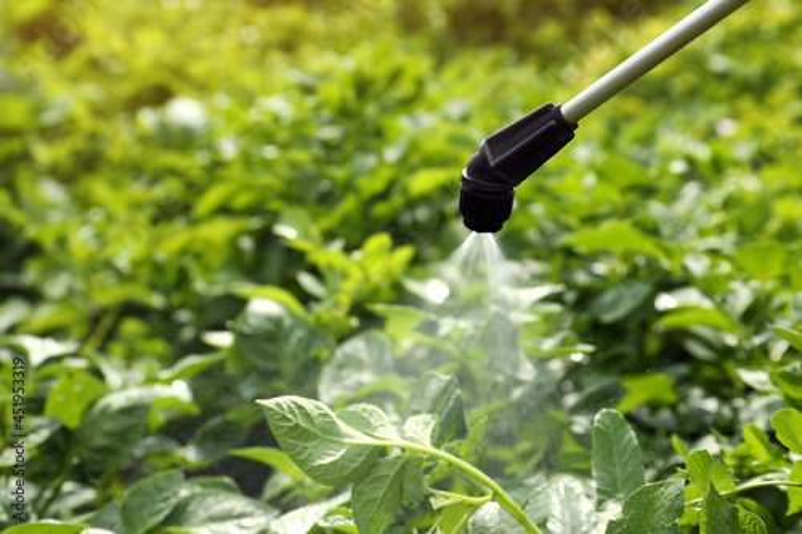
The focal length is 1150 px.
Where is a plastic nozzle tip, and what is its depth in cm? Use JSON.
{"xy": [485, 209], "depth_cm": 53.3}
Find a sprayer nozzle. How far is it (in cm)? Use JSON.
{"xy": [509, 165], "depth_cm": 52.2}
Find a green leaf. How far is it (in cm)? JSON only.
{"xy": [318, 440], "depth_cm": 49.2}
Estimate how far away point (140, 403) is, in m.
0.645
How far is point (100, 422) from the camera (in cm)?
64.4
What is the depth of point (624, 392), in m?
0.643
